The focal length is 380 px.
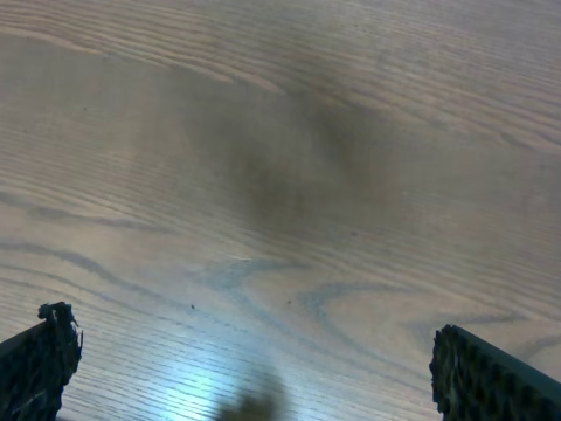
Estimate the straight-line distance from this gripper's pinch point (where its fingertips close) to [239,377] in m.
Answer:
0.298

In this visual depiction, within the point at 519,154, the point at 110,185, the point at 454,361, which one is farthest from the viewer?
the point at 519,154

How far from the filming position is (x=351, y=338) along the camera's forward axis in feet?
1.232

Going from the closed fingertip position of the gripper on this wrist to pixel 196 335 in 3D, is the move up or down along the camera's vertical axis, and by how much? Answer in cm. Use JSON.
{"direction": "down", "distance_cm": 8.9}

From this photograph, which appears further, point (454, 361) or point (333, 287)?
point (333, 287)

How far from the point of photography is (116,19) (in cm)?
44.3

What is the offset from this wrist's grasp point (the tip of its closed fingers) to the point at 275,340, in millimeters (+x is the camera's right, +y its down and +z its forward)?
(2, 94, 277)

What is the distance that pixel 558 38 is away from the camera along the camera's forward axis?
0.461m

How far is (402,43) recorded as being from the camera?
0.451 meters

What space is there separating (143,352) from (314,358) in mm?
168

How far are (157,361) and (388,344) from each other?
0.742 ft

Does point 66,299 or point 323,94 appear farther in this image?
point 323,94

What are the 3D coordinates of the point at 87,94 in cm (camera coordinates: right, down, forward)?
(-22.2, -13.4, 41.9)

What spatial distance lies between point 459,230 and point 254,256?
214 mm

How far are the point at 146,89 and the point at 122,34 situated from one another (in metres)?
0.081

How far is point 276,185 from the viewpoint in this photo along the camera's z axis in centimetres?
40.6

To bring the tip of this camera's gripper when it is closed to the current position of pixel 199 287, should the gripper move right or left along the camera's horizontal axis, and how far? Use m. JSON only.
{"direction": "left", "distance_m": 0.075}

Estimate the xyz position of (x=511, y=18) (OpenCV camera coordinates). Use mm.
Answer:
(272, -227, 465)

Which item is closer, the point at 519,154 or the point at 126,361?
the point at 126,361

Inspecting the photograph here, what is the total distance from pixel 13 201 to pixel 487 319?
506 millimetres

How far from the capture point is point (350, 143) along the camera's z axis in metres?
0.420

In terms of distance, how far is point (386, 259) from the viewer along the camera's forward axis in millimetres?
394

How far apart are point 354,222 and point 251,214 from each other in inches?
4.22

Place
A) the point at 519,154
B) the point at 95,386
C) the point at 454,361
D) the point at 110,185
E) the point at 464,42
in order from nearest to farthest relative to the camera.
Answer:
the point at 454,361, the point at 95,386, the point at 110,185, the point at 519,154, the point at 464,42

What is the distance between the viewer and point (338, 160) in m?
0.415

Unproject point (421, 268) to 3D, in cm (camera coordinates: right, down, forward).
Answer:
(14.2, 5.9, 39.4)

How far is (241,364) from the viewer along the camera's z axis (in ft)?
1.198
